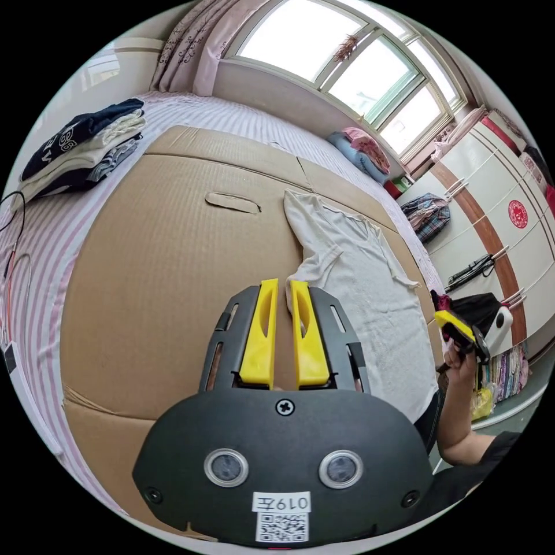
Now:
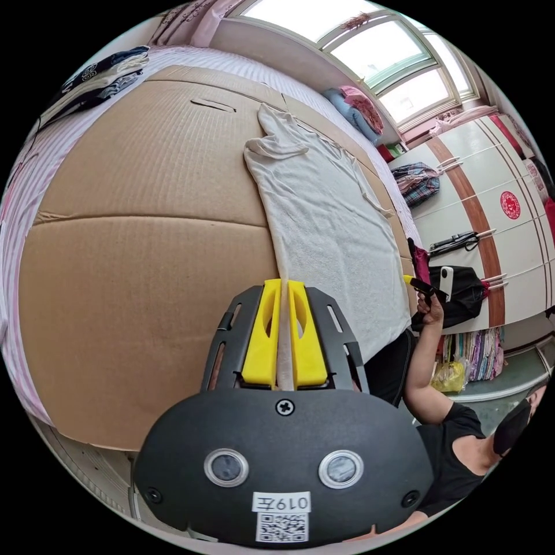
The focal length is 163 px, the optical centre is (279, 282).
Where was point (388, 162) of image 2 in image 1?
[397, 199]
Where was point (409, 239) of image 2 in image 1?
[432, 292]
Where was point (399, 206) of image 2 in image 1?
[418, 253]
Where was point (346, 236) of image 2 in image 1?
[384, 349]
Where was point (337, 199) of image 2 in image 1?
[374, 306]
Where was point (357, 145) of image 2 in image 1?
[373, 200]
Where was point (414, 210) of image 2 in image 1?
[429, 245]
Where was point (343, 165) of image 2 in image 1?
[371, 247]
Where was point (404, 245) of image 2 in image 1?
[429, 307]
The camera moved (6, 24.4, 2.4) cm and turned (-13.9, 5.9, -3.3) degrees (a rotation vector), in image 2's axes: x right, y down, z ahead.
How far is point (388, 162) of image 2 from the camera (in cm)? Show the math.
Same point in image 1: (397, 199)
Lens distortion: too large to triangulate
Depth by eye ≈ 229.4 cm
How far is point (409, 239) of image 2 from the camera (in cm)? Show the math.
Same point in image 1: (432, 292)
Lens distortion: too large to triangulate
Depth by eye ≈ 104.8 cm
